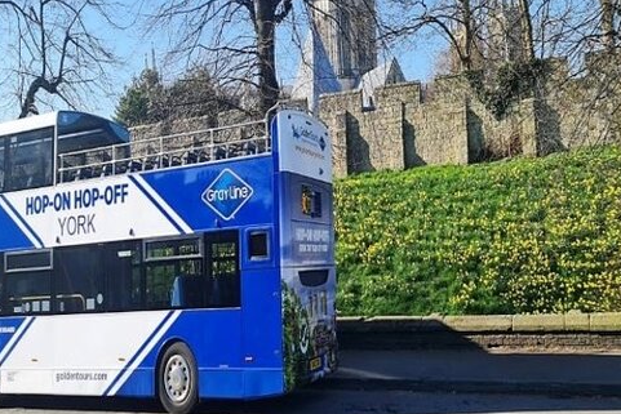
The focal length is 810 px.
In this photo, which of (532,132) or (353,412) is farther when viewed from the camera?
(532,132)

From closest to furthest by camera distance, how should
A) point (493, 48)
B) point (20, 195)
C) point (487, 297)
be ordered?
point (20, 195)
point (487, 297)
point (493, 48)

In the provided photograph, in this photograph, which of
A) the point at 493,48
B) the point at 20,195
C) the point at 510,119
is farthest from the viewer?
the point at 510,119

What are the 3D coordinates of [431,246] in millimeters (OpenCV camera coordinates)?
(2726, 896, 18306)

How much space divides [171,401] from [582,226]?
10218 mm

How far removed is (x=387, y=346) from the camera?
47.4 feet

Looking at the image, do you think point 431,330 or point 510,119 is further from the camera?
point 510,119

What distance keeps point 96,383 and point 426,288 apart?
7561 millimetres

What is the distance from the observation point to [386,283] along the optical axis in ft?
56.3

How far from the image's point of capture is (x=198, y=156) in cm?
1109

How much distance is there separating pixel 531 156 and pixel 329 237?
43.8ft

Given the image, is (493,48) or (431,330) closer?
(431,330)

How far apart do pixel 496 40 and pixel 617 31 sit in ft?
32.6

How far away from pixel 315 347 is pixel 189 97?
656 centimetres

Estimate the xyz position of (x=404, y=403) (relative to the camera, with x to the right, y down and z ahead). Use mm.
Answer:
(1260, 2628, 10976)

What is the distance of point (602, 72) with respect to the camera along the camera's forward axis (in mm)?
13110

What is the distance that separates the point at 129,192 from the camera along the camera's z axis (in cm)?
1145

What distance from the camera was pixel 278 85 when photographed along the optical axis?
15.4m

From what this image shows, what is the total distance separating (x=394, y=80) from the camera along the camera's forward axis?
35.1m

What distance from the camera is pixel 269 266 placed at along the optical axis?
10116 mm

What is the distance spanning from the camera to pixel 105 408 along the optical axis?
12200mm

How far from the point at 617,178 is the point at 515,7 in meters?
3.82

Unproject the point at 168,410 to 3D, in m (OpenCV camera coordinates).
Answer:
(-1.94, 2.78, 11.03)
